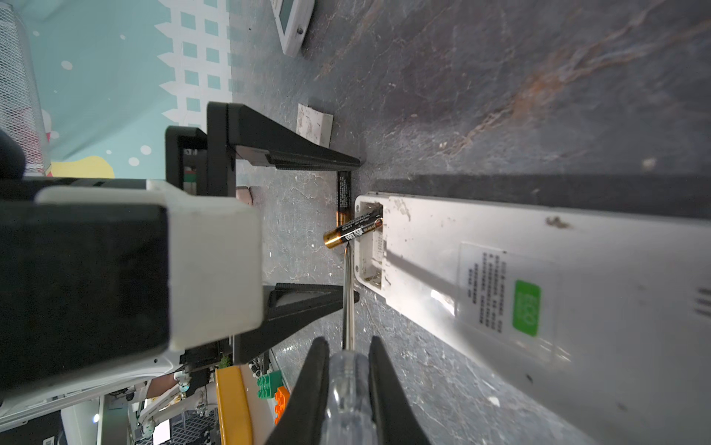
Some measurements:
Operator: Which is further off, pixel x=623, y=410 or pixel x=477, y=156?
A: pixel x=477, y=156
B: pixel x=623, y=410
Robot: A
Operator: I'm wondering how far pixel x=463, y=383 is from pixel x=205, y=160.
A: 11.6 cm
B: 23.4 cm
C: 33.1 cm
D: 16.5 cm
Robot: D
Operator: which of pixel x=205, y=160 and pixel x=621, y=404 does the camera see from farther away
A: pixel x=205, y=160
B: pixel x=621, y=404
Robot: A
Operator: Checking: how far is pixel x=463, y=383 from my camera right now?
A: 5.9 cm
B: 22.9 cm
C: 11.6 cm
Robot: C
